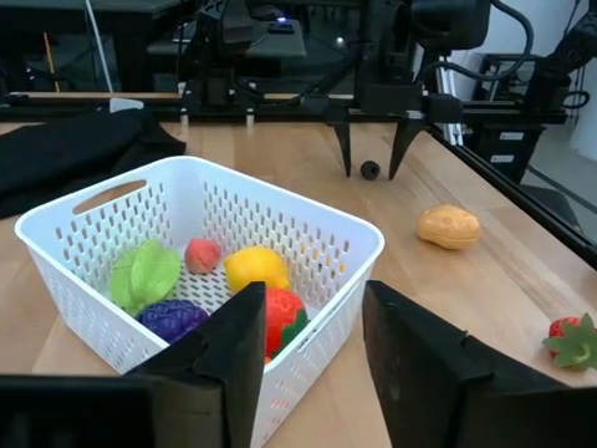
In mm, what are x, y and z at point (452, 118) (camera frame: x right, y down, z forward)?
(168, -116, 454)

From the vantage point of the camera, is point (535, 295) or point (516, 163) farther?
point (516, 163)

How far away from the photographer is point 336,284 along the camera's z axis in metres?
0.288

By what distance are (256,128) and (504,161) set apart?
1.582 feet

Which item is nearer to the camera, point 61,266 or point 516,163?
point 61,266

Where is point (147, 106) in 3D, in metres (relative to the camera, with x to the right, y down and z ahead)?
(-0.255, -0.198, 0.664)

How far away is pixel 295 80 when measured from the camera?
93.4 centimetres

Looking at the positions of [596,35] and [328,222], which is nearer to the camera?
[328,222]

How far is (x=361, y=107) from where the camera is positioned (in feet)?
1.510

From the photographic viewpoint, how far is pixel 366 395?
251 millimetres

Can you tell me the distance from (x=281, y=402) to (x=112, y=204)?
186 millimetres

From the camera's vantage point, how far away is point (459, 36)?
40.3 cm

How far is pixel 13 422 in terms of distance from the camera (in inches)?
1.32

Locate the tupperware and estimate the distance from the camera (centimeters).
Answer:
(71, 249), 26.8 centimeters

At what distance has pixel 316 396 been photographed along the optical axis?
0.247 metres

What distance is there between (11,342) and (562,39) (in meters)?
0.876

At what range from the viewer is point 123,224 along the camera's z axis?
11.84 inches

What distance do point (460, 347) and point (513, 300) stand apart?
1.026ft
